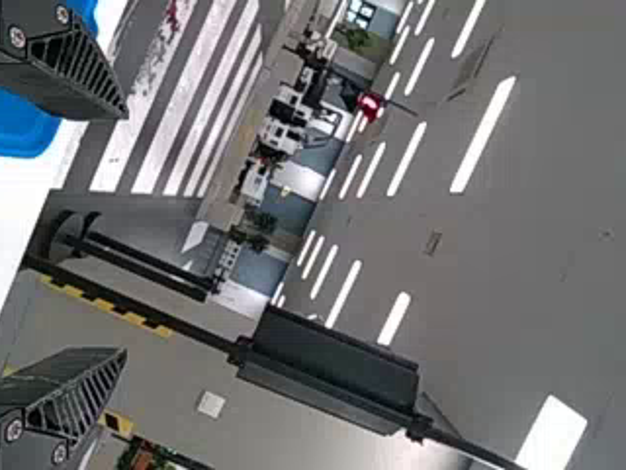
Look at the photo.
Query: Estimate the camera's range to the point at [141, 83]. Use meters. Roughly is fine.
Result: Around 2.33 m.
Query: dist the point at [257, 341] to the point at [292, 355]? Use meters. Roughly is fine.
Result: Somewhere around 0.15 m.
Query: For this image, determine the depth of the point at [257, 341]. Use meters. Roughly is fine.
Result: The camera is 1.63 m from the point at [257, 341].
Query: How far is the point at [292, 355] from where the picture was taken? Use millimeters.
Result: That's 1656 mm.
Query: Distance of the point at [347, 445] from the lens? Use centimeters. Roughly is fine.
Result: That's 236 cm.
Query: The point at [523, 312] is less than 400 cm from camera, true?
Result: yep
